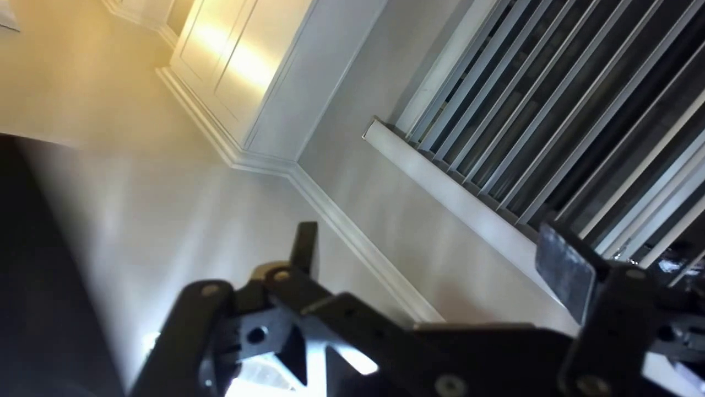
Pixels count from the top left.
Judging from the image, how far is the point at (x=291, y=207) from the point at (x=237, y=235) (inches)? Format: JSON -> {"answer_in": 16.7}
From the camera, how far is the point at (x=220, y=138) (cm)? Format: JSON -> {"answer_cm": 185.0}
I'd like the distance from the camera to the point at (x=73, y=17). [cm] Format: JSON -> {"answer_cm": 230.6}
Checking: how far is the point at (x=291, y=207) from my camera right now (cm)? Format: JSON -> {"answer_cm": 176.3}
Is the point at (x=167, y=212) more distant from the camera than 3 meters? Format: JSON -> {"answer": false}
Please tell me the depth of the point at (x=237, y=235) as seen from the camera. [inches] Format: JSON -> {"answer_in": 53.9}
